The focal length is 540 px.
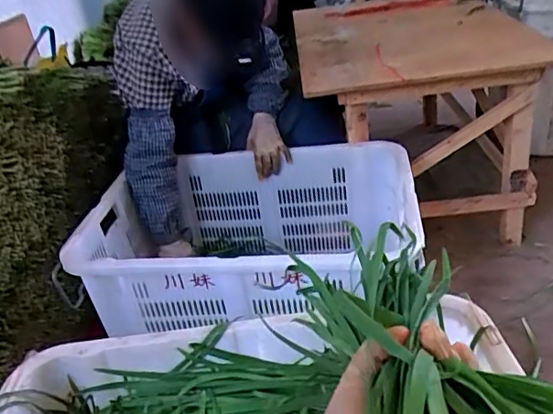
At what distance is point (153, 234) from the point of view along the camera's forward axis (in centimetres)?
131.1

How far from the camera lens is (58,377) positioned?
798 millimetres

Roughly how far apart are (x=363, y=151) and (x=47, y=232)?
2.423 ft

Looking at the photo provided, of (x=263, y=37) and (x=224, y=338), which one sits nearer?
(x=224, y=338)

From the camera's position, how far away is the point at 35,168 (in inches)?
42.83

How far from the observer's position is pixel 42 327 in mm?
1161

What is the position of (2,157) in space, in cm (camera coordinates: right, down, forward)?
(-50.9, -9.3, 100.7)

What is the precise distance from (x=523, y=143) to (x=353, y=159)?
0.452m

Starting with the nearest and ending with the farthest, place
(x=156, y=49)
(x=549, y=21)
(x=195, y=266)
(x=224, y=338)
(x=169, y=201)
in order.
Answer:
1. (x=224, y=338)
2. (x=195, y=266)
3. (x=156, y=49)
4. (x=169, y=201)
5. (x=549, y=21)

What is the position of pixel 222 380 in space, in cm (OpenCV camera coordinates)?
(-8.0, 25.6, 80.0)

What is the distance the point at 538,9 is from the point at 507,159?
2.200ft

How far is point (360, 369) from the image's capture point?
14.24 inches

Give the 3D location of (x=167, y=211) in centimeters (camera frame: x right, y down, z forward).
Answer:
(-25.4, 1.0, 125.7)

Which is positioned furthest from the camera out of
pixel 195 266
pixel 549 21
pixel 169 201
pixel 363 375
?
pixel 549 21

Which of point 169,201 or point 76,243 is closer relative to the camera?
point 76,243

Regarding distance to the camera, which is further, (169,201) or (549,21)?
(549,21)

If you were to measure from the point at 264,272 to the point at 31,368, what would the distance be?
1.280ft

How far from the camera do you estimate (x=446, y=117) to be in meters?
2.283

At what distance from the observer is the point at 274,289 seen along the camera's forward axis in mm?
980

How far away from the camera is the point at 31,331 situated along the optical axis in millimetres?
1102

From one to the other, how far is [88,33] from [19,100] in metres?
1.640

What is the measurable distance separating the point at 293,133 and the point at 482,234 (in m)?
0.614

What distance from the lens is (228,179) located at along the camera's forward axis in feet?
4.440
